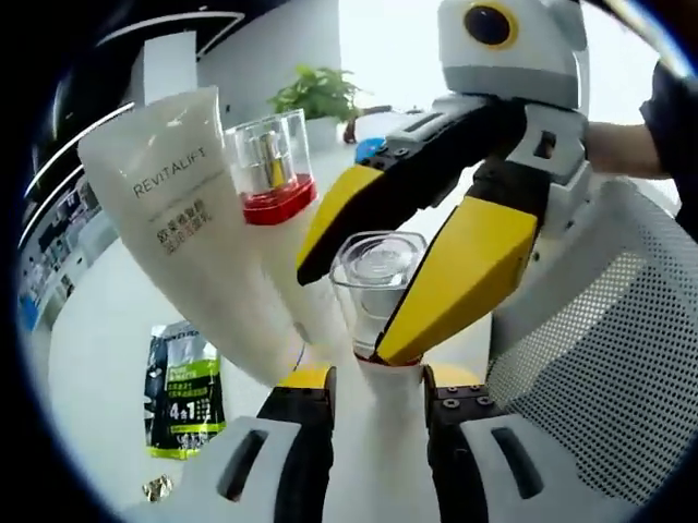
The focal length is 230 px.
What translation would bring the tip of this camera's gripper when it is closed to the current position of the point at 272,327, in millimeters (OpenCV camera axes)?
(-47, -21, -19)

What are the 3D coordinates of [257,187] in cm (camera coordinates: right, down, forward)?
(-5.2, -3.6, 9.1)

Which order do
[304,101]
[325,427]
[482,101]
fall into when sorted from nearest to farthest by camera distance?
[325,427] < [482,101] < [304,101]

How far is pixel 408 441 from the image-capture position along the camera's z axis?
117 mm

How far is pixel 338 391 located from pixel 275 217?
12.5 centimetres

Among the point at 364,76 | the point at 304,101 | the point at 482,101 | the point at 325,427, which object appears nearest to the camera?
the point at 325,427

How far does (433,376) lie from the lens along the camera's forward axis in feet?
0.30

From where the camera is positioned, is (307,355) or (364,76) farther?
(364,76)

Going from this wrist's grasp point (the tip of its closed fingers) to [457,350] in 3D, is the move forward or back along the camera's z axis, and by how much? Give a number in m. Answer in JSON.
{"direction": "forward", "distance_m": 0.043}

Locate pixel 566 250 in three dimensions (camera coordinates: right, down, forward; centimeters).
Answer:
(14.8, -1.3, 12.9)

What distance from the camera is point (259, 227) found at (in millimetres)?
92

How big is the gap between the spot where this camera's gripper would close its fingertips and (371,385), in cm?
4.4

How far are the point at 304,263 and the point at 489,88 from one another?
12.4cm

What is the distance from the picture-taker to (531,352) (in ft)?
0.48

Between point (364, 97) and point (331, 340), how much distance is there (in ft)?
3.12

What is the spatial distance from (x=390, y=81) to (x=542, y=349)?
204.1 centimetres

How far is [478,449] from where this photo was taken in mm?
43

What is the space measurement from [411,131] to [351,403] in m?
0.17

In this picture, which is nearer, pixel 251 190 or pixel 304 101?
pixel 251 190

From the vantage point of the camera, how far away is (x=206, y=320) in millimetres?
70

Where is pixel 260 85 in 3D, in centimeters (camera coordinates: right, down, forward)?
(-119.9, -195.1, 167.3)

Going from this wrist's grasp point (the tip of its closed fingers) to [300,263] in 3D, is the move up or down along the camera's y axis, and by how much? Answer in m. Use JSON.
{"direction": "up", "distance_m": 0.052}

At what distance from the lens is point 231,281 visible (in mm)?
77

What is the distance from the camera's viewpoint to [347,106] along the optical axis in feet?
2.31

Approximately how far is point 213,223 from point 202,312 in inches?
1.28

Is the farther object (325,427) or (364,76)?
(364,76)

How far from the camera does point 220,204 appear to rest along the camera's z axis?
0.07 meters
